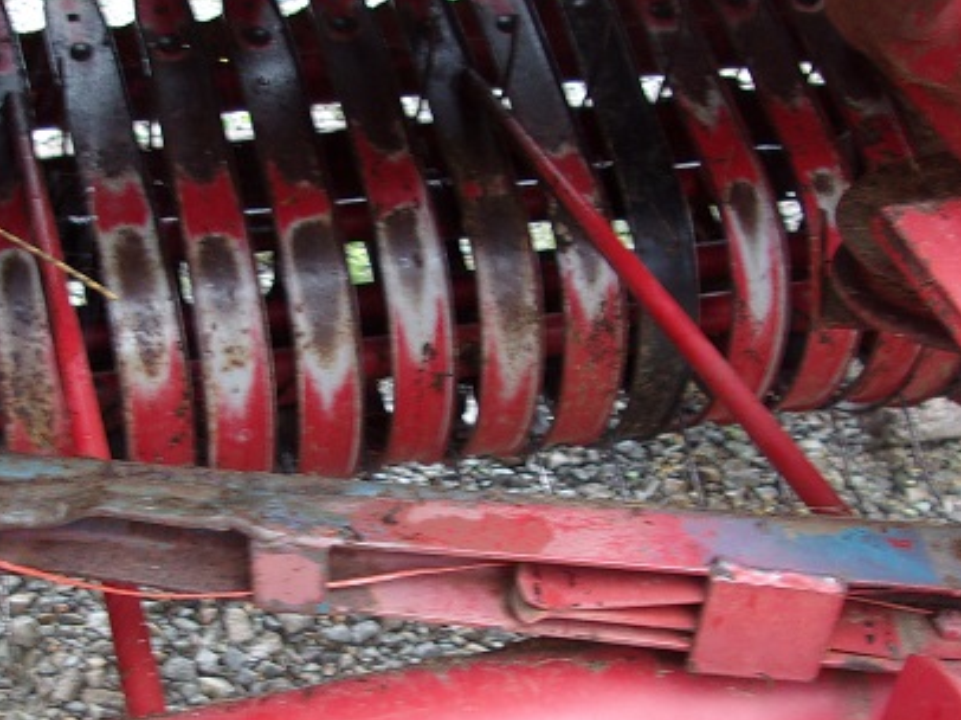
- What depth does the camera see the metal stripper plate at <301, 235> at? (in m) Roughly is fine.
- Estimated at 1.4 meters.
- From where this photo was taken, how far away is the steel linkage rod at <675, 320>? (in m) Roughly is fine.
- It's roughly 1.3 meters from the lens.
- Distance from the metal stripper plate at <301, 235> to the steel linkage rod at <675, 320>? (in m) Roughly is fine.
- It comes to 0.3 meters.
